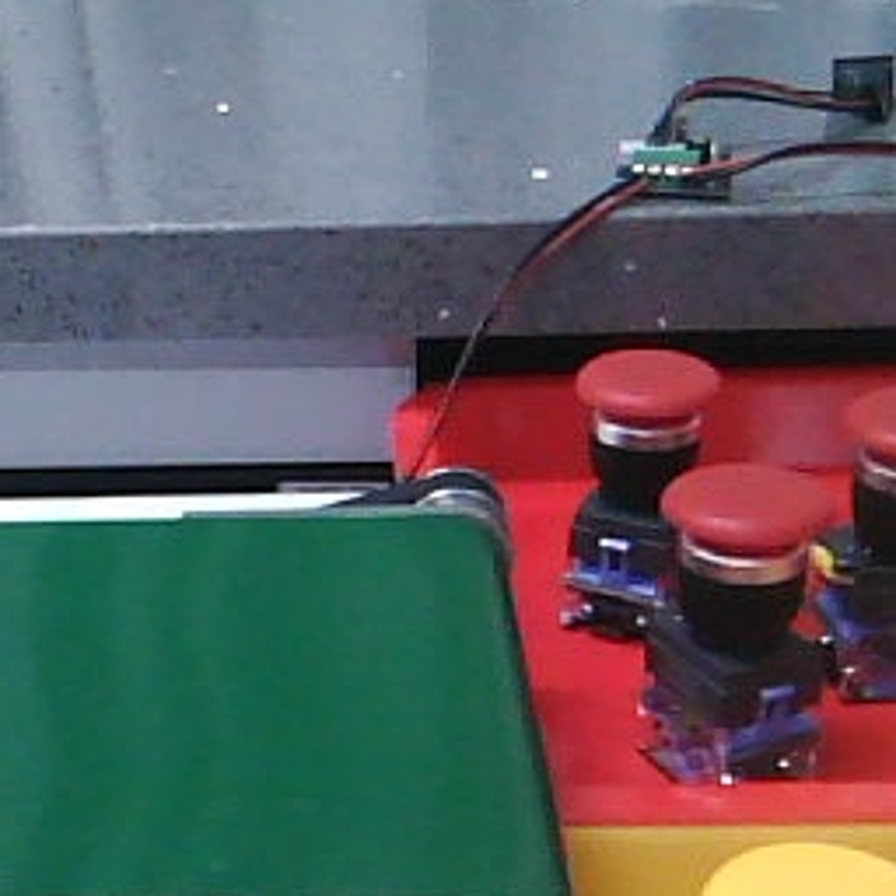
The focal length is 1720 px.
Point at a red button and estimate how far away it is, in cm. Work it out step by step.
Location: (736, 509)
Edges: (663, 511), (834, 511)
Apparent size = 834 - 663 = 171 px
Actual size ≈ 3.7 cm
Depth = focal length × actual size / apparent size = 1720 × 3.7 / 171 = 37.2 cm
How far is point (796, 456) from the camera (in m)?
0.575
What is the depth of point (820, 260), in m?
0.535
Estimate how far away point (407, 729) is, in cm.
33.5
